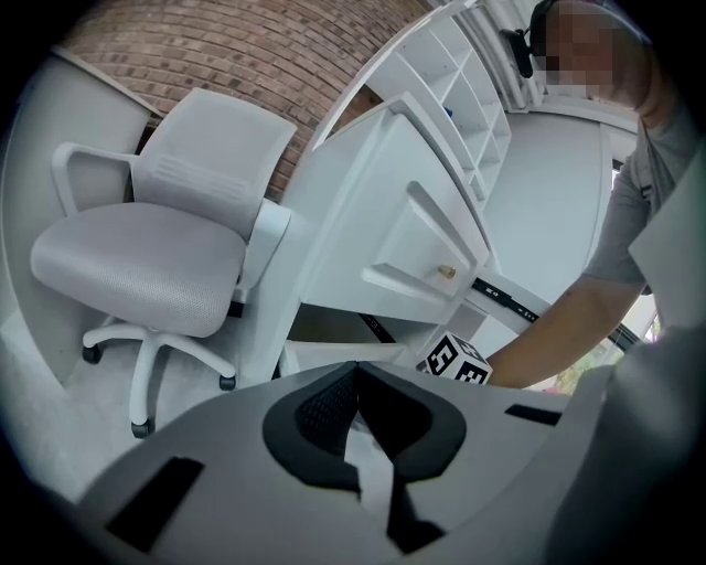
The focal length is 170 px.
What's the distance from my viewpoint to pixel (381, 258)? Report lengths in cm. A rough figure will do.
~19 cm.
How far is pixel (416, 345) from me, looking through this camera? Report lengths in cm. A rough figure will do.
~44 cm.
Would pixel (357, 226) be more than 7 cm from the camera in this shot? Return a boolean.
True
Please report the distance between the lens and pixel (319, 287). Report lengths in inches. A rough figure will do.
~7 in.
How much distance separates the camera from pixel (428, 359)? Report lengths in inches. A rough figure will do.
~9 in.
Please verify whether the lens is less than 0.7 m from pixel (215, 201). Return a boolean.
True
